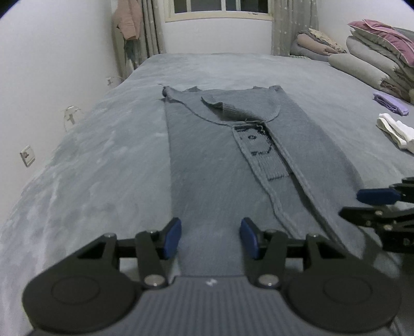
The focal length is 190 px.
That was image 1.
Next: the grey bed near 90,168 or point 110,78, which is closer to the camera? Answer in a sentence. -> In the depth comparison of the grey bed near 90,168 and point 110,78, the closer one is the grey bed near 90,168.
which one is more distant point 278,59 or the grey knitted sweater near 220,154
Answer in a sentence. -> Of point 278,59 and the grey knitted sweater near 220,154, the more remote from the camera is point 278,59.
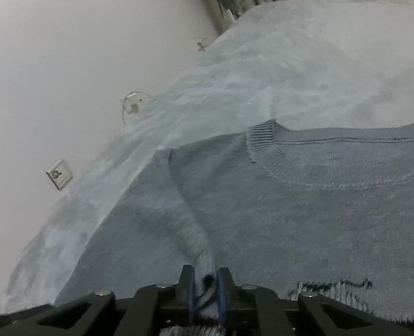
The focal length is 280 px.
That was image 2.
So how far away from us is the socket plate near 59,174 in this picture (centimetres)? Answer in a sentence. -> The distance from the camera to the socket plate near 59,174 is 98.8 cm.
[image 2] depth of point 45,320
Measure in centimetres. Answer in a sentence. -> Point 45,320 appears at a camera distance of 6.2 cm.
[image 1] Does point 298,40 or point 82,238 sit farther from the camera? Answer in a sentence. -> Seen from the camera, of point 298,40 and point 82,238 the further one is point 298,40.
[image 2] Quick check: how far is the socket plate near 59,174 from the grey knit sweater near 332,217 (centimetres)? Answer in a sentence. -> From the socket plate near 59,174 to the grey knit sweater near 332,217 it is 103.6 cm.
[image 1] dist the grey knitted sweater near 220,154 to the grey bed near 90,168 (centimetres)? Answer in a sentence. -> The Euclidean distance from the grey knitted sweater near 220,154 to the grey bed near 90,168 measures 17.4 cm.
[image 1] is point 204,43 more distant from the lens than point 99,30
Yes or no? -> yes
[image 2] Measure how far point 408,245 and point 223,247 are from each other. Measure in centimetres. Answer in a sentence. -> Point 223,247 lies at a distance from point 408,245 of about 12.9 cm.
